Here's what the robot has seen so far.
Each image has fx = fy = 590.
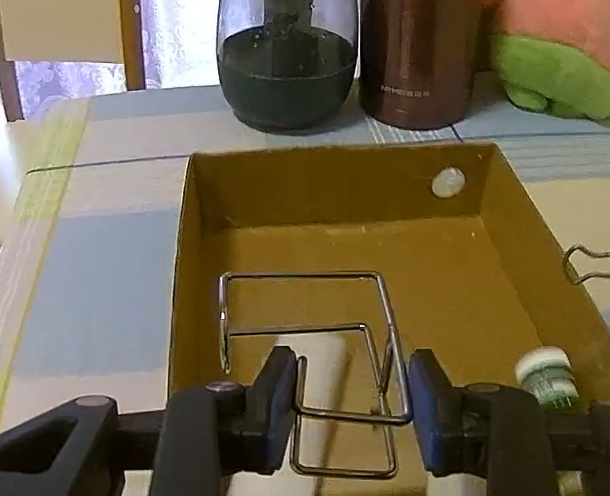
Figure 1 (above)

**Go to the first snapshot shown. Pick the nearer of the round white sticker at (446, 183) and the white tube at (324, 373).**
white tube

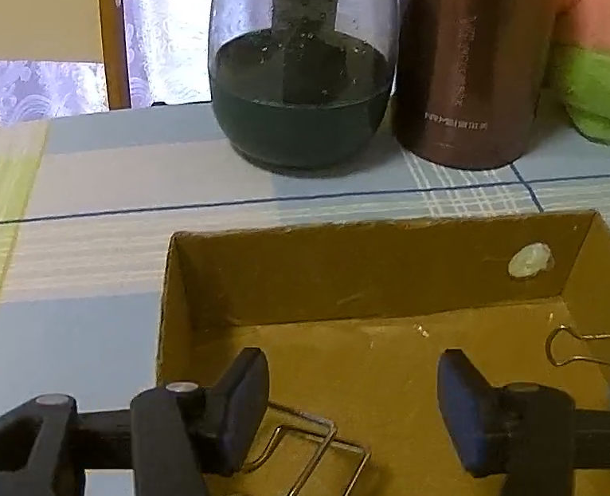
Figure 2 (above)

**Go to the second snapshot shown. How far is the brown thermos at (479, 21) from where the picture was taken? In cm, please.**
34.3

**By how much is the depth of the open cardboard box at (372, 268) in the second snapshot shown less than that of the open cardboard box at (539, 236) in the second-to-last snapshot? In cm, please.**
5.7

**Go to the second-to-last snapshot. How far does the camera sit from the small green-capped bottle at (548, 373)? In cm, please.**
29.1

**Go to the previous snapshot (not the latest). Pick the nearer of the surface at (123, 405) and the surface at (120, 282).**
surface at (123, 405)

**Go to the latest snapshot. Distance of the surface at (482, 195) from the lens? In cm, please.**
38.8

